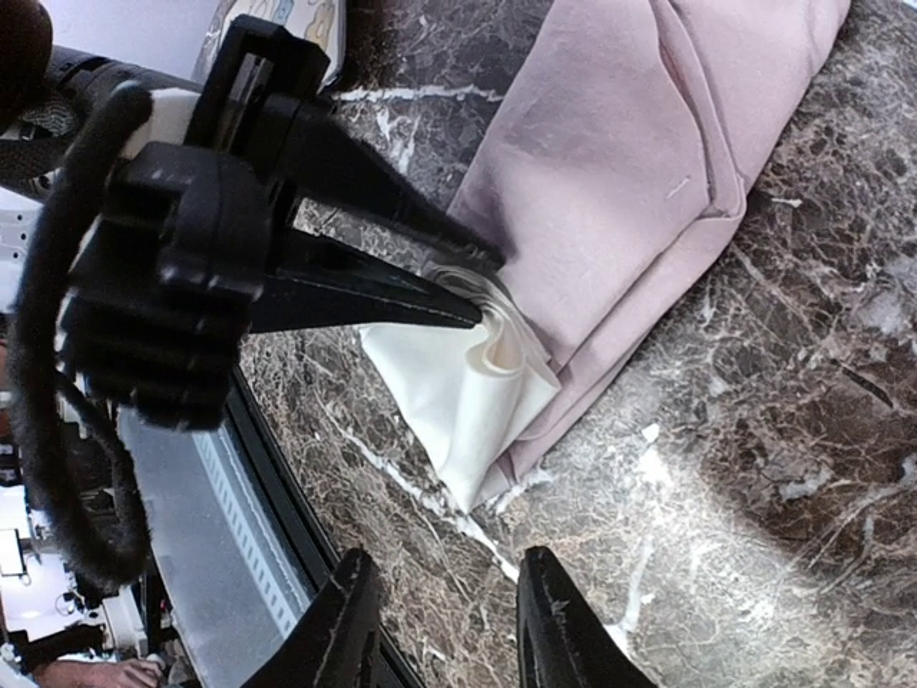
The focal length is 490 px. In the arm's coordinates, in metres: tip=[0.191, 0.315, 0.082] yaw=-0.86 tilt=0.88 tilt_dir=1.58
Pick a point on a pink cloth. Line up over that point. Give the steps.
Pink cloth: pixel (632, 136)
Spot straight below the gripper: (601, 517)
Offset right in the picture ≈ 0.022 m
Offset up in the picture ≈ 0.114 m
Picture right, in the arm's axes = (cos(yaw), sin(yaw)) = (cos(-0.86), sin(-0.86)) = (0.652, -0.758)
Picture up, in the arm's axes = (-sin(yaw), cos(yaw)) = (0.758, 0.652)
Move = offset right × picture right + offset up × picture up = 0.022 × (0.652, -0.758) + 0.114 × (0.758, 0.652) = (0.101, 0.058) m
New position = tip + move = (0.191, 0.315) + (0.101, 0.058) = (0.292, 0.373) m
Distance to move = √(0.101² + 0.058²) = 0.116 m
Lined up before the move (within 0.02 m)? 0.116 ≥ 0.02, so no
